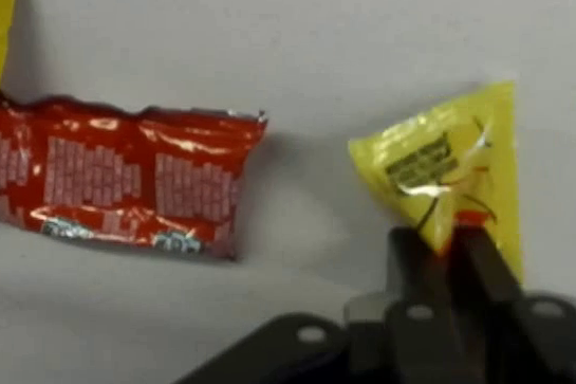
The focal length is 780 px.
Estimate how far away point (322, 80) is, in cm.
16.3
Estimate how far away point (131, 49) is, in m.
0.162
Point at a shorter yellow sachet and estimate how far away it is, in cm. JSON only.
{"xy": [438, 162], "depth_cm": 15.5}
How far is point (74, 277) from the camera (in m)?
0.183
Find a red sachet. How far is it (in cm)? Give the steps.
Position in the image: (99, 172)
Endpoints: (92, 239), (104, 105)
Apparent size = sqrt((104 - 92)**2 + (239 - 105)**2) = 135 px
Physical size ~ 2.9 cm
Distance = focal length * physical size / apparent size = 780 * 2.9 / 135 = 16.8 cm
